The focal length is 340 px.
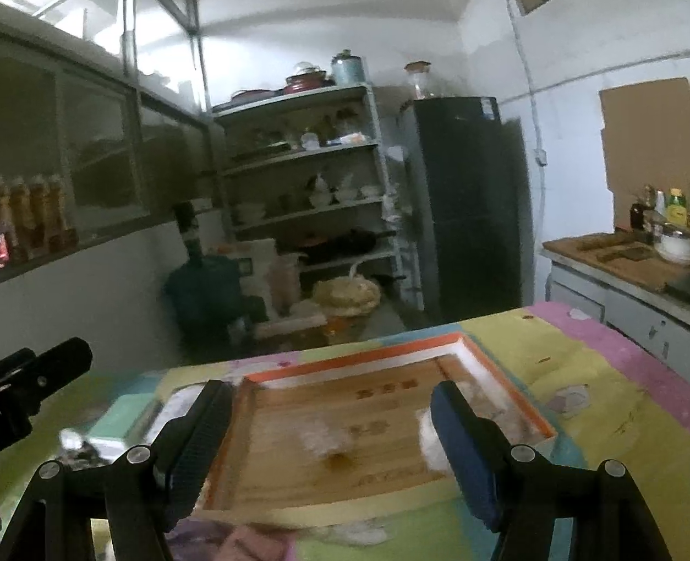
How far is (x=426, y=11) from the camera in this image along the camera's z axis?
6.563 ft

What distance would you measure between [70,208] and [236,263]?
60.9 cm

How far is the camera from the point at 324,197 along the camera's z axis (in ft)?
6.589

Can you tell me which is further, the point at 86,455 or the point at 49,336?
the point at 49,336

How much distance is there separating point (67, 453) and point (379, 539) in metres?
0.349

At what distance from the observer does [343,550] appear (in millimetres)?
195

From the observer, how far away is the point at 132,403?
1.057 ft

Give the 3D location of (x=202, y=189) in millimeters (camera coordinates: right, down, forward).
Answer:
(-848, -550, 1855)

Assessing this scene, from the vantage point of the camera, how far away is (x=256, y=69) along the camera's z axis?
80.90 inches

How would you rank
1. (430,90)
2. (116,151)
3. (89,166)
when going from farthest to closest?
(430,90) > (116,151) > (89,166)

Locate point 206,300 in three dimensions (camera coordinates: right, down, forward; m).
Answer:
(-0.461, 0.065, 1.062)

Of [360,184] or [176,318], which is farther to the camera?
[360,184]

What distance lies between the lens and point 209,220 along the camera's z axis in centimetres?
169.6

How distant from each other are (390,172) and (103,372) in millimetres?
2080

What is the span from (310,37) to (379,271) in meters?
1.807

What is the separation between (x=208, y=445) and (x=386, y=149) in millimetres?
2390

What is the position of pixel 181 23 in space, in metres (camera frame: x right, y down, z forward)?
(-1.149, -1.873, 1.712)

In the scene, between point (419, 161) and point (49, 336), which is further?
point (419, 161)

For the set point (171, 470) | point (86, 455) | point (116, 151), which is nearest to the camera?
point (171, 470)

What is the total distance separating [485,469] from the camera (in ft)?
0.224

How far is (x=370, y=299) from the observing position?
53.61 inches

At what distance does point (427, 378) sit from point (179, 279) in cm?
93.0

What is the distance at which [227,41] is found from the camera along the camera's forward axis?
197.1 cm
